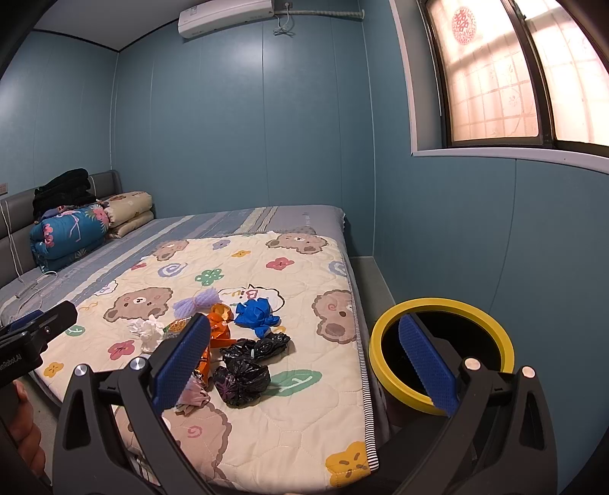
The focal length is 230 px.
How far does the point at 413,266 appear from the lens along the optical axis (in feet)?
3.412

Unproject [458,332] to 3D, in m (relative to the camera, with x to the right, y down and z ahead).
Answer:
(0.323, 0.182, 0.394)

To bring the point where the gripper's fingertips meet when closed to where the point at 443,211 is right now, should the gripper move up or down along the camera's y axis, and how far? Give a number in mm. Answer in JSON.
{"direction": "up", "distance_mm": 164}

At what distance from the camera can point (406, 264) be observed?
1133 millimetres

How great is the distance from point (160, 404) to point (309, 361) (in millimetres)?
326

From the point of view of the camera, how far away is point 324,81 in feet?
4.997

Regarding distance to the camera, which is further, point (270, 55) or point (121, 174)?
point (121, 174)

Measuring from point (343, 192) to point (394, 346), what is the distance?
1.568 metres

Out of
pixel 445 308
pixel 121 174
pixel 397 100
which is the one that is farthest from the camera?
pixel 121 174

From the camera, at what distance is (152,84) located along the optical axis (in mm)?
1536

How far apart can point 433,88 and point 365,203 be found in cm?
111.8

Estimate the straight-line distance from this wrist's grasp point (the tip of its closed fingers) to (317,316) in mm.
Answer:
354

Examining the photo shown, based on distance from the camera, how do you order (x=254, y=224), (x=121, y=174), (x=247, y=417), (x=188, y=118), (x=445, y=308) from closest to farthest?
(x=247, y=417)
(x=445, y=308)
(x=254, y=224)
(x=188, y=118)
(x=121, y=174)

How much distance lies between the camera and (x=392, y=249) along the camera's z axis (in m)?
1.392

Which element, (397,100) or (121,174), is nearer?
(397,100)

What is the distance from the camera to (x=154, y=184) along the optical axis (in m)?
1.900

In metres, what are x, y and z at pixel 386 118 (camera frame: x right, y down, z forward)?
(0.514, -0.828, 1.278)

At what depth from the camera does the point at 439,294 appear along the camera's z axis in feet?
2.486

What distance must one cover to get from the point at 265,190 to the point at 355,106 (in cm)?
102.0

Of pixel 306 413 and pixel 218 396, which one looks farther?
pixel 218 396

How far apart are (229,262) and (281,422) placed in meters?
0.602

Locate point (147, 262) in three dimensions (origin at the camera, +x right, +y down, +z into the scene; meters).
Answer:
(-0.661, 0.064, 0.812)

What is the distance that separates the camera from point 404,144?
1.032 m

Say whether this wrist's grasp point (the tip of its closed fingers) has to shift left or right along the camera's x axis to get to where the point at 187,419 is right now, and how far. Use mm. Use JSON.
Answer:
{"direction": "left", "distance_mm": 167}

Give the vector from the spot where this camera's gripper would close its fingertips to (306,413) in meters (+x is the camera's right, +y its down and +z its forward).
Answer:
(0.000, 0.182, 0.122)

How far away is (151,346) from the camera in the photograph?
1.178ft

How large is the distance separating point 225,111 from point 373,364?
6.705ft
